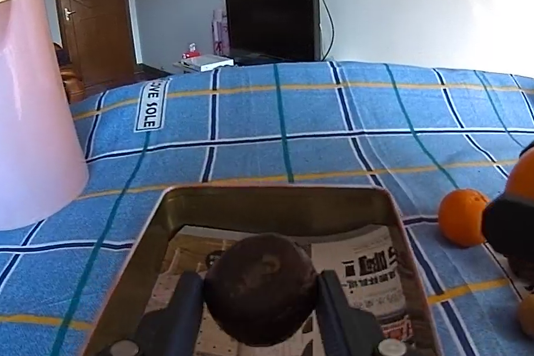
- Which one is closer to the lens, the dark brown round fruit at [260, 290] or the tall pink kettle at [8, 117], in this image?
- the dark brown round fruit
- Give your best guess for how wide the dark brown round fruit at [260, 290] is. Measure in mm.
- approx. 36 millimeters
